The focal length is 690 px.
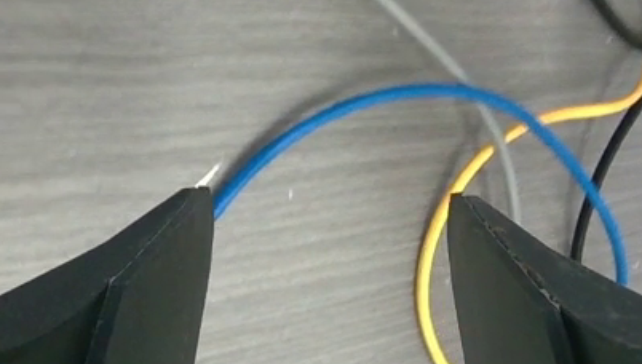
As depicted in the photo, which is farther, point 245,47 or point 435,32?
point 435,32

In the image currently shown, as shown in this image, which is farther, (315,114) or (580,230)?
(580,230)

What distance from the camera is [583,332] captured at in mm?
72

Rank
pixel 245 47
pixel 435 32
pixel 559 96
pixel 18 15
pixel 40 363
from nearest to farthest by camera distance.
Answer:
1. pixel 40 363
2. pixel 18 15
3. pixel 245 47
4. pixel 435 32
5. pixel 559 96

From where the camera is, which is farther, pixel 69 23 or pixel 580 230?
pixel 580 230

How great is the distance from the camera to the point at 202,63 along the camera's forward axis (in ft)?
0.882

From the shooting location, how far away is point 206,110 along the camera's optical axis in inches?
10.79

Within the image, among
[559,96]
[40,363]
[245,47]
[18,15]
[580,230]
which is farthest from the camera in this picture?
[580,230]

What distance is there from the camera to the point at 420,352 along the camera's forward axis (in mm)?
363

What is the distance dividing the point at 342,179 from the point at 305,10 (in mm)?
78

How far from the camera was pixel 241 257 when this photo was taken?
0.297 metres

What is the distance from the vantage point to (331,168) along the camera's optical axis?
31.1cm

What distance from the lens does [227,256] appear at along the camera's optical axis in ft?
0.962

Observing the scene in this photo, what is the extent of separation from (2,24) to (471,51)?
0.697 feet

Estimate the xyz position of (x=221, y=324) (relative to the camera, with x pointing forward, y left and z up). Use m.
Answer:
(0.299, 0.042, -0.060)

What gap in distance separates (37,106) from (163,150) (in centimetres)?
4.9

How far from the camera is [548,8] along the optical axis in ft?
1.180

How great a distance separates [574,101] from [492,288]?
311 mm

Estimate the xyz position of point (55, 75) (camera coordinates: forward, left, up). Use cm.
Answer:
(24.2, 9.3, 3.8)

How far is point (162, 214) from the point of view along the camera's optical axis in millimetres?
126

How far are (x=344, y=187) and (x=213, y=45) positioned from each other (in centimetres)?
9.0

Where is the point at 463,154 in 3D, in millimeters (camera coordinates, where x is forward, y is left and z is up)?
(350, -73, 15)

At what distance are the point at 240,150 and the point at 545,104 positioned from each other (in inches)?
7.18
